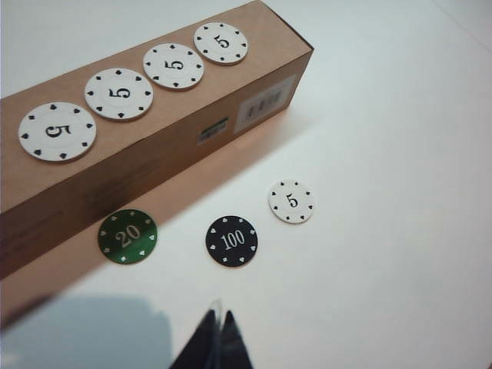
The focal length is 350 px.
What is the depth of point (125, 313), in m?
0.221
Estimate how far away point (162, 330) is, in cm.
22.2
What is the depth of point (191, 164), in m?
0.275
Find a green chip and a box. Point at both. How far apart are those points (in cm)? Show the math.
Green chip: pixel (128, 235), depth ≈ 24.1 cm
Box: pixel (146, 146), depth ≈ 21.1 cm
Offset in the image plane ≈ 6.2 cm
Depth offset = 24.1 − 21.1 = 3.0 cm
Total distance = √(offset in the image plane² + depth offset²) = √(6.2² + 3.0²) = 6.9 cm
